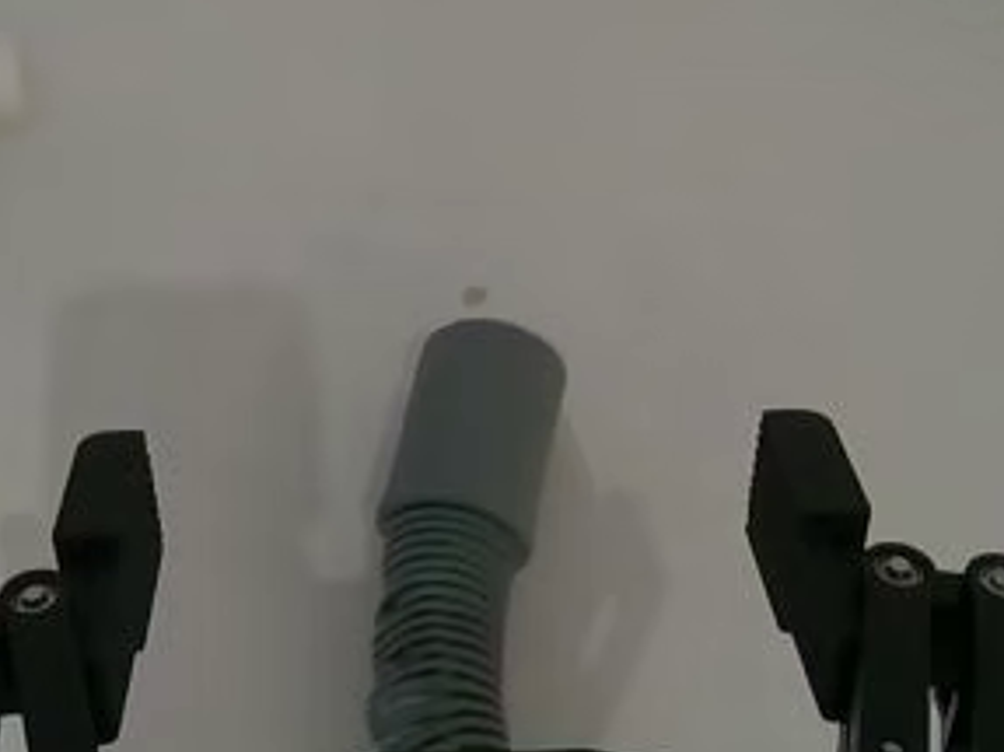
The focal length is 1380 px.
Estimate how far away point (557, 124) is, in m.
0.30
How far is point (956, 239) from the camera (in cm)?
29.0
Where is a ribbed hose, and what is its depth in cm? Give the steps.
Location: (449, 561)
Edges: (379, 624), (501, 635)
Size in the image = √((501 - 379)² + (635 - 624)²) = 122 px
Real size ≈ 1.8 cm
Distance = focal length × real size / size in the image = 1380 × 1.8 / 122 = 20.4 cm
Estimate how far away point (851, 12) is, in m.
0.33
